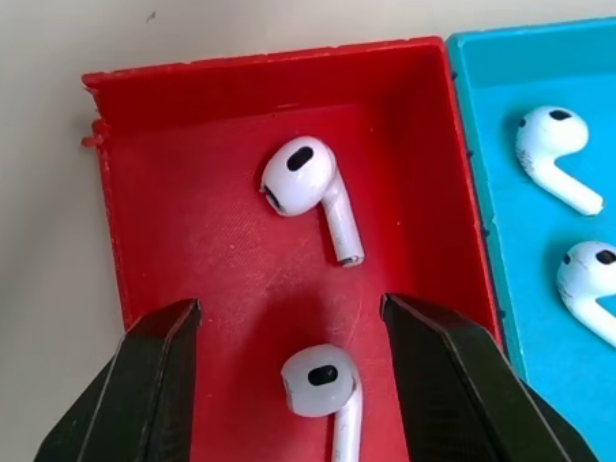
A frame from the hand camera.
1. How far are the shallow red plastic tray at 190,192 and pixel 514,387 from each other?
9.0 centimeters
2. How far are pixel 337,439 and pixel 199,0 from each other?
12.0 centimeters
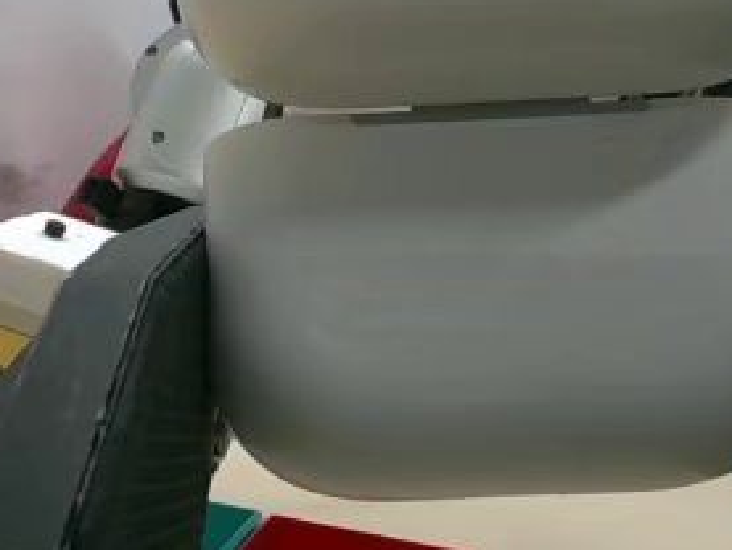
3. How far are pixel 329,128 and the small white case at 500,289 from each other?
2.0 centimeters
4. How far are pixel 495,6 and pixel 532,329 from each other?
2.6 centimeters
